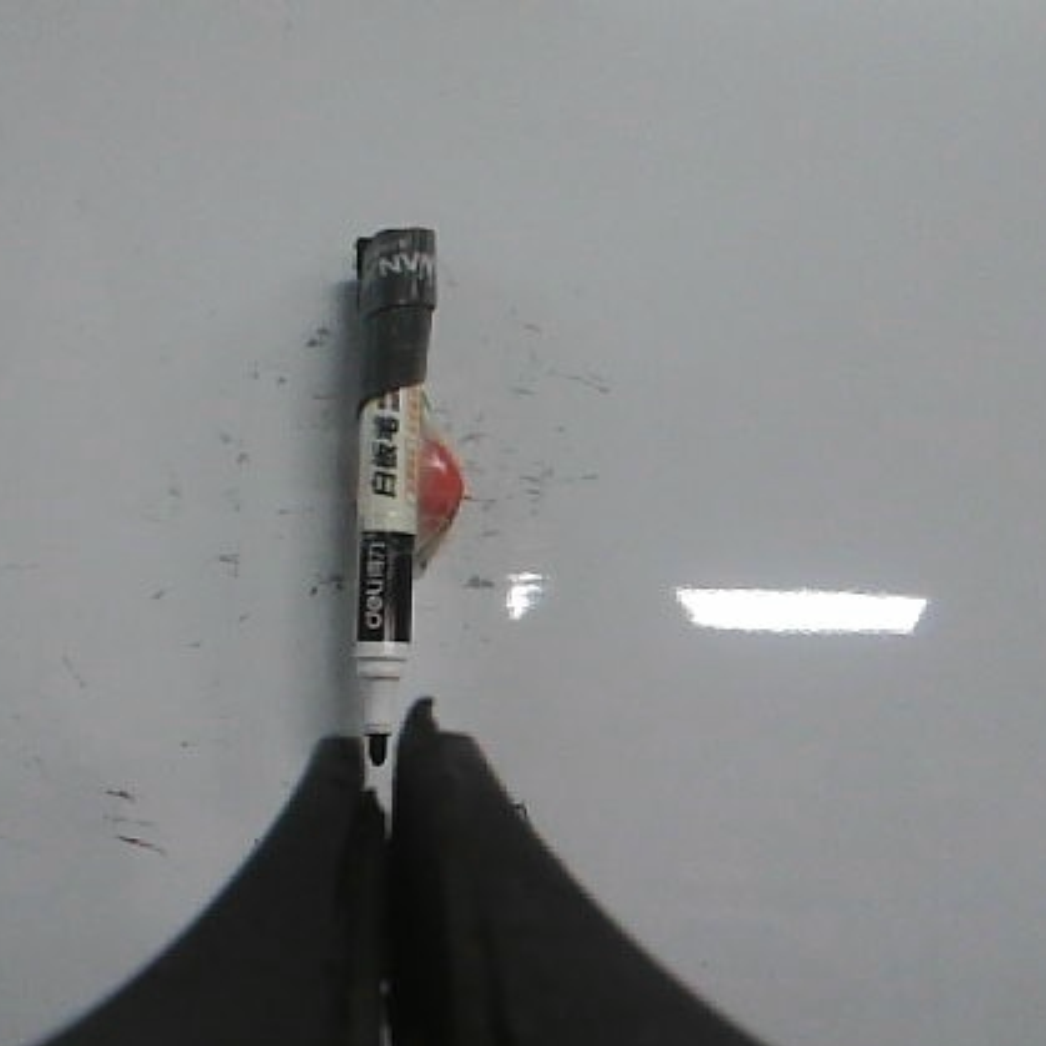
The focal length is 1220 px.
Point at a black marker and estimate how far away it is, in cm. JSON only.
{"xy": [395, 293], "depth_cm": 31.4}
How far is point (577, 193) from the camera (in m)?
0.349
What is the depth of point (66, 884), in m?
0.328
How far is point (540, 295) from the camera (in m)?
0.346
